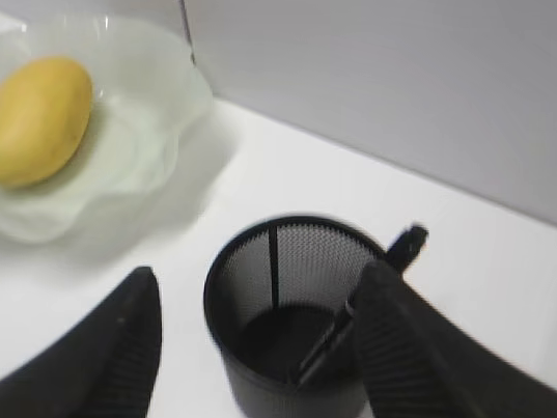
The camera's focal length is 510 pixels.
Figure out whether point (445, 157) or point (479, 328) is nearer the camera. point (479, 328)
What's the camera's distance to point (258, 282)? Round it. 27 cm
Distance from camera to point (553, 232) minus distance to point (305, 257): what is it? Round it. 5 cm
